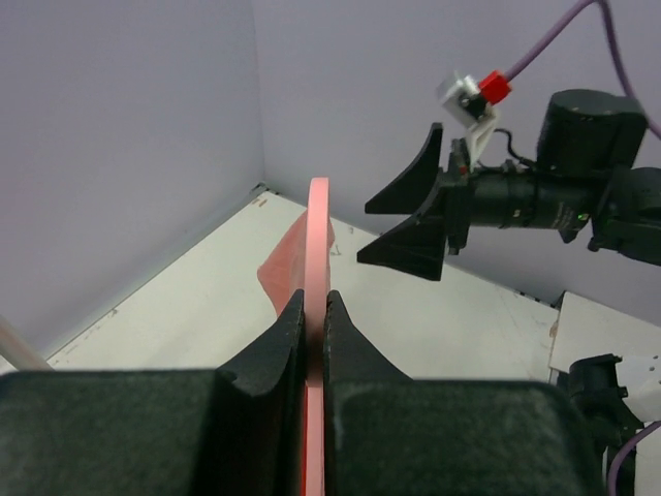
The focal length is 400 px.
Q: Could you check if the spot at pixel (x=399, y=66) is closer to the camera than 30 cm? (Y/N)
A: N
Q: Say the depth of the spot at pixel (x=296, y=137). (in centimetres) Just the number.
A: 91.5
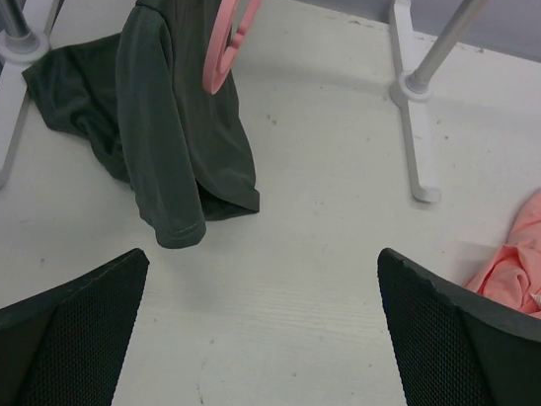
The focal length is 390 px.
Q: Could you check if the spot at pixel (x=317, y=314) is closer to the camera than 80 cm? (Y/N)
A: Y
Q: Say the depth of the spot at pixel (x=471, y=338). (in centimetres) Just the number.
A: 7.9
